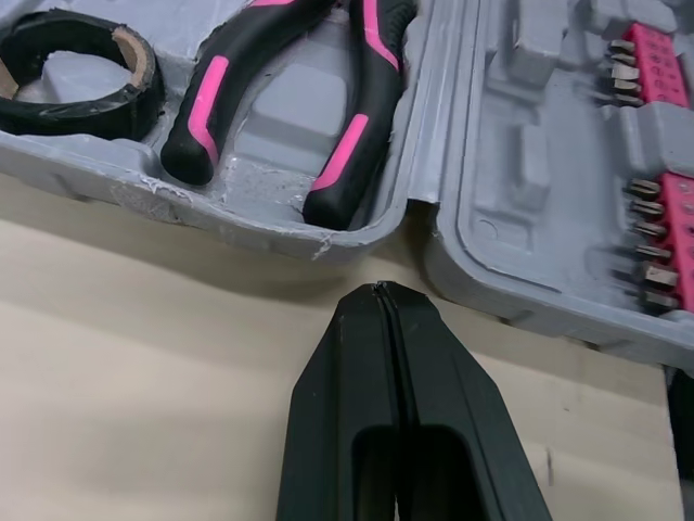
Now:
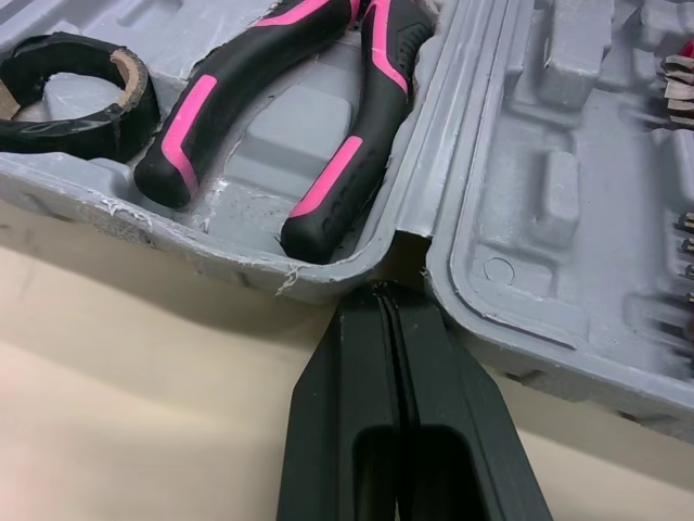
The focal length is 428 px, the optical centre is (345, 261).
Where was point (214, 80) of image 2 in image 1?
[226, 61]
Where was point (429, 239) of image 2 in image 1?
[437, 205]
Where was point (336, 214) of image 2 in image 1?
[353, 186]
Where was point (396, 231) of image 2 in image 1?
[408, 199]
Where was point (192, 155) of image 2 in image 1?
[215, 135]
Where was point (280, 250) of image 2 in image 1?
[302, 219]
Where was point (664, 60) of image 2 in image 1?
[610, 43]
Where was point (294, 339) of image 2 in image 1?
[317, 299]
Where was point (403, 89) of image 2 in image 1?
[396, 68]
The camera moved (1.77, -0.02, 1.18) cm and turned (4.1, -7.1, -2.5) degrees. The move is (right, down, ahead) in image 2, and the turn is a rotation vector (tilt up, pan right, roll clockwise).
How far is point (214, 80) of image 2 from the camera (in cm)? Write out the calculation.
In image 1: (226, 61)
Lens distortion: small
Without the rotation = (226, 61) rotated by (-4.1, 7.1, 2.5) degrees = (292, 98)
Disparity in x = 292 - 214 = 78 px
Pixels from centre = 292 - 345 = -53 px
Depth = (focal length × move right - pixels from centre × move ahead) / disparity = (428 × 1.77 - (-53) × 1.18) / 78 = (757.56 - (-62.54)) / 78 = 820.1 / 78 = 10.5 cm
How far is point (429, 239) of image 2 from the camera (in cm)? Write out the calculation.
In image 1: (437, 205)
Lens distortion: small
Without the rotation = (437, 205) rotated by (-4.1, 7.1, 2.5) degrees = (495, 240)
Disparity in x = 495 - 429 = 66 px
Pixels from centre = 495 - 345 = 150 px
Depth = (focal length × move right - pixels from centre × move ahead) / disparity = (428 × 1.77 - 150 × 1.18) / 66 = (757.56 - 177) / 66 = 580.56 / 66 = 8.8 cm
